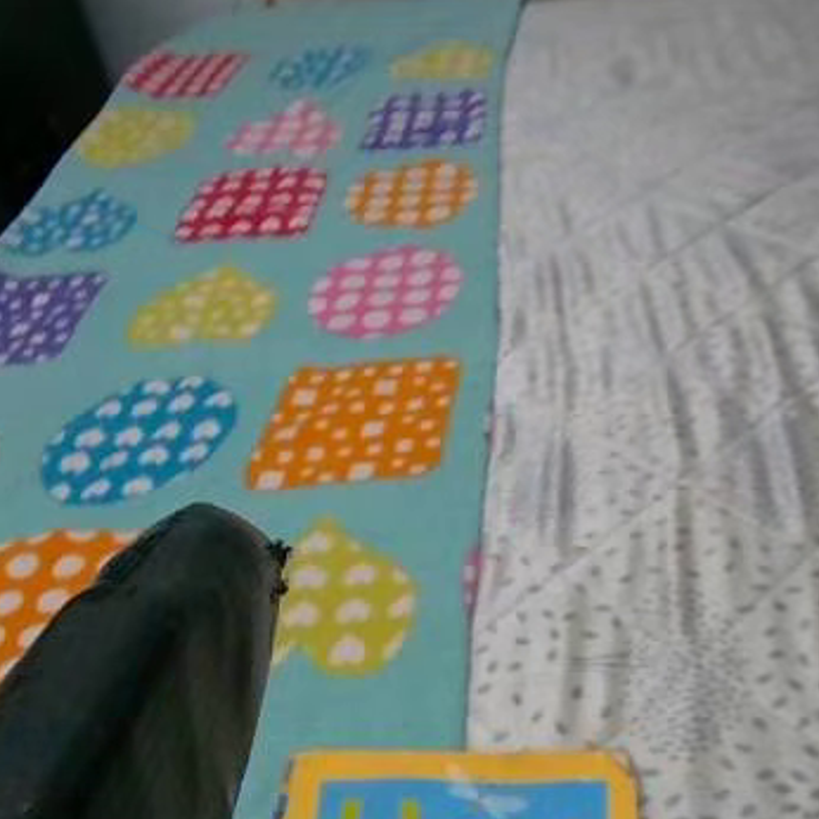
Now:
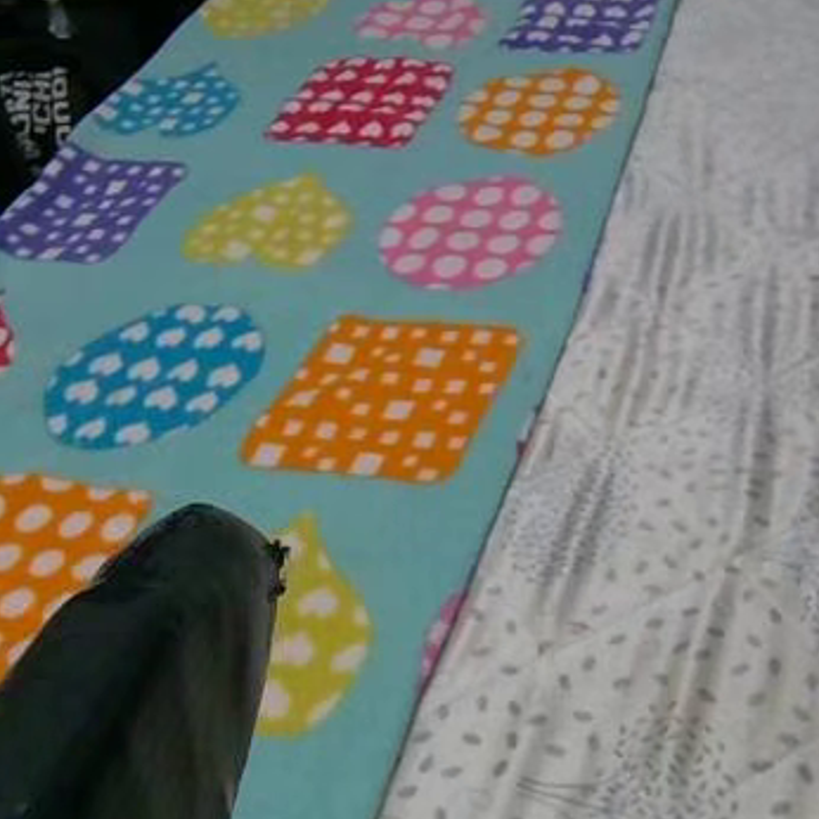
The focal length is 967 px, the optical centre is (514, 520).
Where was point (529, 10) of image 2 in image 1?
[377, 120]
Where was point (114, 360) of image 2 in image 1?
[97, 434]
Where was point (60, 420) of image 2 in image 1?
[61, 487]
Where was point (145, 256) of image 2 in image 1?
[94, 349]
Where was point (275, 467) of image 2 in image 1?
[280, 487]
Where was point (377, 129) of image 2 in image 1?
[275, 223]
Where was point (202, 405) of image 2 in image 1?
[194, 455]
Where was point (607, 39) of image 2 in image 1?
[451, 135]
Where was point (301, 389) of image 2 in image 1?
[281, 427]
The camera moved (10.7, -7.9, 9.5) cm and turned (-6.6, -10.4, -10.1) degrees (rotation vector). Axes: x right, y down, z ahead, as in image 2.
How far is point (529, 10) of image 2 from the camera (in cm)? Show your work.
Same point in image 1: (377, 120)
Lens distortion: small
Corrected for the turn = (377, 120) rotated by (6.6, 10.4, 10.1) degrees = (636, -19)
Parallax in x = 636 - 529 = 107 px
Pixels from centre = 636 - 514 = 122 px
Depth = (focal length * move right - pixels from centre * move ahead) / parallax = (967 * 10.7 - 122 * 9.5) / 107 = (10346.9 - 1159) / 107 = 9187.9 / 107 = 85.9 cm
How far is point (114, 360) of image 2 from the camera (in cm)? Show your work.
Same point in image 1: (97, 434)
Lens distortion: small
Corrected for the turn = (97, 434) rotated by (6.6, 10.4, 10.1) degrees = (315, 274)
Parallax in x = 315 - 114 = 201 px
Pixels from centre = 315 - 514 = -199 px
Depth = (focal length * move right - pixels from centre * move ahead) / parallax = (967 * 10.7 - (-199) * 9.5) / 201 = (10346.9 - (-1890.5)) / 201 = 12237.4 / 201 = 60.9 cm
